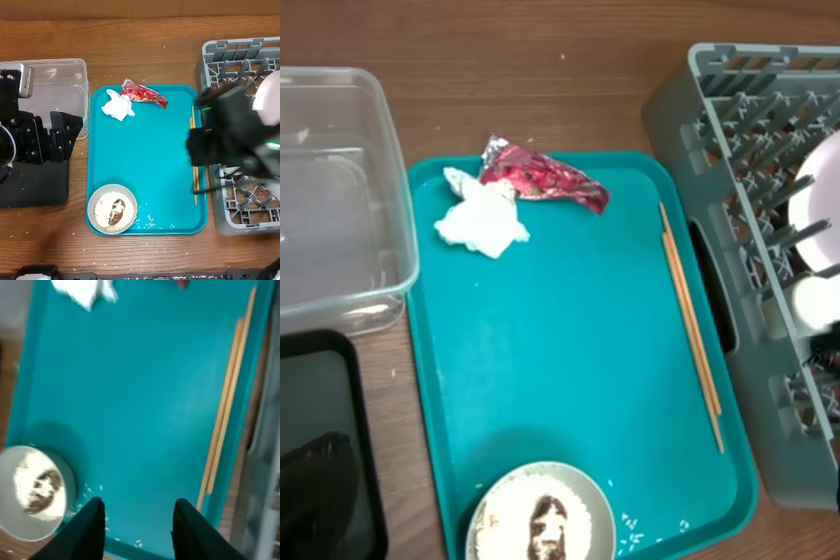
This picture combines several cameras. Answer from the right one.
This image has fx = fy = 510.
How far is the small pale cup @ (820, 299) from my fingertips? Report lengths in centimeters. 43.9 centimeters
